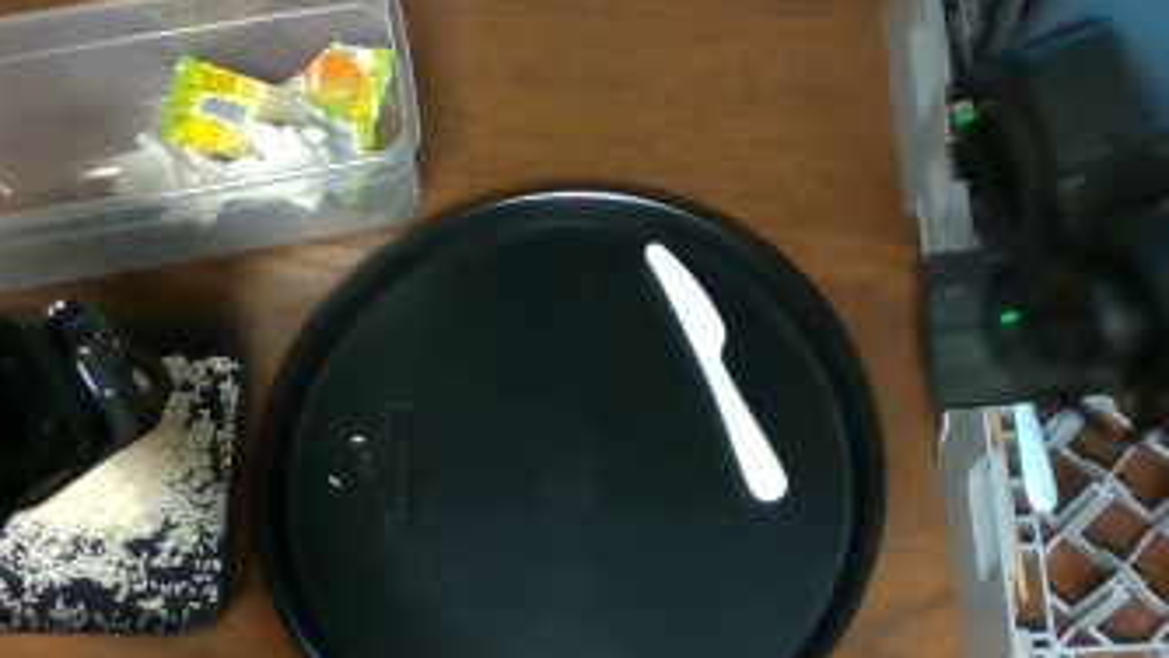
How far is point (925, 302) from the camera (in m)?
0.669
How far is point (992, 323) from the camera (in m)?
0.650
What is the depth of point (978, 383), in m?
0.668
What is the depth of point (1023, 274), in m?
0.625
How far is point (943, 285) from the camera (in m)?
0.670
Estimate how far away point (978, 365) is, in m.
0.669
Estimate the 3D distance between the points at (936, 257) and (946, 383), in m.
0.053
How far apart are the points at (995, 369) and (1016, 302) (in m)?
0.055
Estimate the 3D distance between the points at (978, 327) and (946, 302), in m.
0.017
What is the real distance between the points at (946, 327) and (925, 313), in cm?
1.1
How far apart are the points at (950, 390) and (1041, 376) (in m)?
0.044
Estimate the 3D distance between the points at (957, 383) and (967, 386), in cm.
0.5
